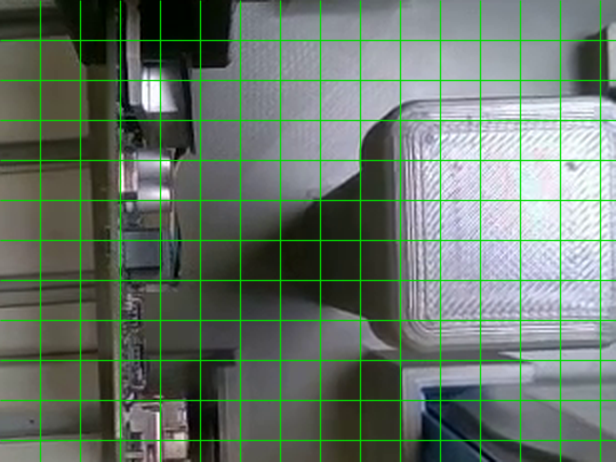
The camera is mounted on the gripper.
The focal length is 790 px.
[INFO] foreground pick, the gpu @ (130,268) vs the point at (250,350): The gpu @ (130,268)
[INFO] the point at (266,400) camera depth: 22.5 cm
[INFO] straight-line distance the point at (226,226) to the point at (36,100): 6.8 cm
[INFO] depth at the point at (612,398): 20.3 cm
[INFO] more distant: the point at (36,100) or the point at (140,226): The point at (36,100)
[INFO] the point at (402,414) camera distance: 19.1 cm
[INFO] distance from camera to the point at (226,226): 22.6 cm
